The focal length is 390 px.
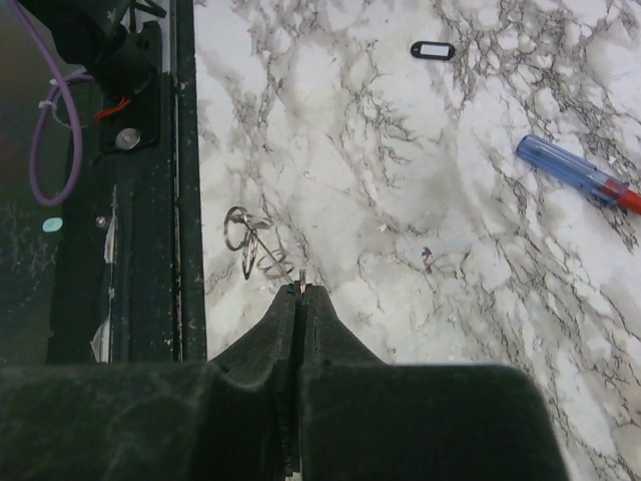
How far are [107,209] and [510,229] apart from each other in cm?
40.4

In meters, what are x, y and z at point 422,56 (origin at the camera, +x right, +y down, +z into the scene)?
(0.110, -0.209, 0.436)

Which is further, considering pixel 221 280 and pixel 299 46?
pixel 299 46

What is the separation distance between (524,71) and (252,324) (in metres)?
0.381

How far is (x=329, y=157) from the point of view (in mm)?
405

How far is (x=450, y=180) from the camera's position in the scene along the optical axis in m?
0.377

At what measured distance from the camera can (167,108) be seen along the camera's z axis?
0.461 metres

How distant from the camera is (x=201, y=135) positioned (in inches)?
17.31

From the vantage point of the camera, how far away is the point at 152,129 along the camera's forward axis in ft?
1.458

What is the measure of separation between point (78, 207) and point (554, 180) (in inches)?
19.08

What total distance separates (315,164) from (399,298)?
160 millimetres

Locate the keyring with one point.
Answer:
[250, 241]

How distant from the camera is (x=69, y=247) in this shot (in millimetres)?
405

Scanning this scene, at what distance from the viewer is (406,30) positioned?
456 mm

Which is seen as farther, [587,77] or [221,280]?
[587,77]

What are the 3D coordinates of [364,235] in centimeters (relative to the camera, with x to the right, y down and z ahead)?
(3.8, -0.7, 36.8)

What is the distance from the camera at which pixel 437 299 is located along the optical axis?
33.7 cm

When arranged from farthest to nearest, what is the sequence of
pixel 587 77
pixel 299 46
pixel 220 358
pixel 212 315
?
pixel 299 46 > pixel 587 77 > pixel 212 315 > pixel 220 358
